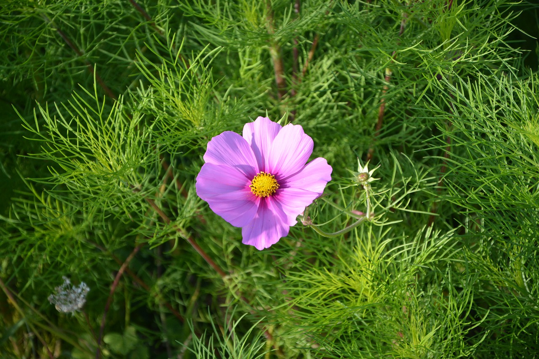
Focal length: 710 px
Along its longest axis, the pink petal near (x=227, y=193) measures 3.9 cm.
The true width of the small white flower cluster is 2.9 cm.
The camera sees the pink petal near (x=227, y=193) at a depth of 38.2 cm.
The pink petal near (x=227, y=193) measures 2.5 cm across.
